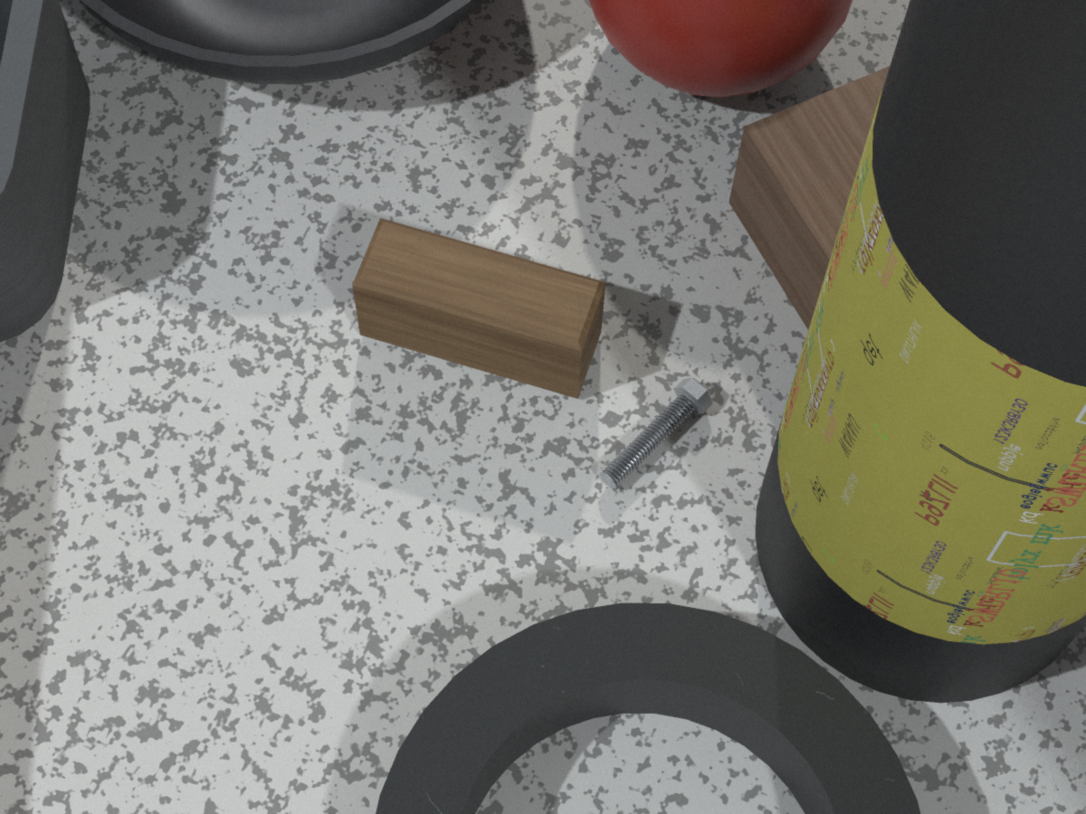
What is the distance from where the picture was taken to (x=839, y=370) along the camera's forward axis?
12.57 inches

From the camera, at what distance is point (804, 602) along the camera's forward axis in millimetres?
393

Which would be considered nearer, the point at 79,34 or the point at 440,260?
the point at 440,260

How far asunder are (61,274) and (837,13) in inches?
7.50

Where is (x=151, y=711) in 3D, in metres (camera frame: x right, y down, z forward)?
(-0.083, 0.064, 0.399)

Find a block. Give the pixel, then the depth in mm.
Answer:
(479, 307), 411 mm

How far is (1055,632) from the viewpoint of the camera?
0.370 meters

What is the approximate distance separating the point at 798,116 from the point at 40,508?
191mm

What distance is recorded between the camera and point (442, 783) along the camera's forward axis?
0.369 m

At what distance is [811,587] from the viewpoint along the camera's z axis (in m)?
0.384

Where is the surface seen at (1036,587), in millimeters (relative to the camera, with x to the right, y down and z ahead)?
(88, 32, 337)

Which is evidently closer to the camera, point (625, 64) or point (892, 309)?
point (892, 309)

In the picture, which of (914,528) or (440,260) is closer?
(914,528)

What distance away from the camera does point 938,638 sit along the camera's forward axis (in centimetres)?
36.7

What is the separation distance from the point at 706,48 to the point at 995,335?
0.179 m

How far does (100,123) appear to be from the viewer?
1.515 ft

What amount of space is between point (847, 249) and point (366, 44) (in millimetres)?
166

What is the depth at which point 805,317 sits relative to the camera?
438mm
